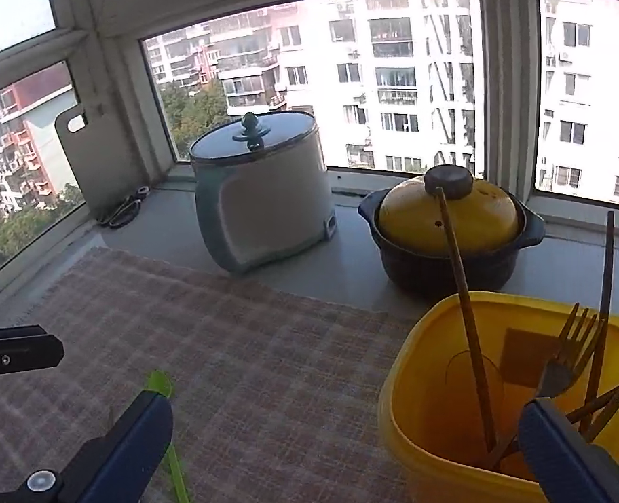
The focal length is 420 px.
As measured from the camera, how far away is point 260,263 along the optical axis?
52.5cm

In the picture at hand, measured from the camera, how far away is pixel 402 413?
19.6 centimetres

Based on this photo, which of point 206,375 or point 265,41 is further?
point 265,41

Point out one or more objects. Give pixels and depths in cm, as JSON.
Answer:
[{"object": "fork", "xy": [563, 358], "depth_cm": 20.5}, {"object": "yellow tub", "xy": [481, 487], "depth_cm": 13.8}, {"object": "yellow-lidded black casserole", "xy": [487, 221], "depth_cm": 37.3}, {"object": "green plastic spoon", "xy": [176, 474], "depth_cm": 30.7}]

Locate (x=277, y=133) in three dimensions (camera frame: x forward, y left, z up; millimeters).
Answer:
(499, 41, 145)

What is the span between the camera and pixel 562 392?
0.198m

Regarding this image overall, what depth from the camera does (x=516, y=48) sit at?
394 mm

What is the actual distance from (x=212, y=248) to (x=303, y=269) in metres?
0.114

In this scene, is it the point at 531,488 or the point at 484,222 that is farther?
the point at 484,222

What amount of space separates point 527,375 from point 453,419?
5.8 cm

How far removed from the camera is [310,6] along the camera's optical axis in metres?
0.528

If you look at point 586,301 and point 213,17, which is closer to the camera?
point 586,301

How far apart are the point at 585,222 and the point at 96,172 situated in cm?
84.8

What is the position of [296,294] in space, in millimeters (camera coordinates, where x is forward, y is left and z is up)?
(477, 15, -49)

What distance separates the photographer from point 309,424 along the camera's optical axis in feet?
1.086

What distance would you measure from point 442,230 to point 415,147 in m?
0.259

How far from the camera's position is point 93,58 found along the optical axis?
2.254ft

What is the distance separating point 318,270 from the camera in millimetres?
506
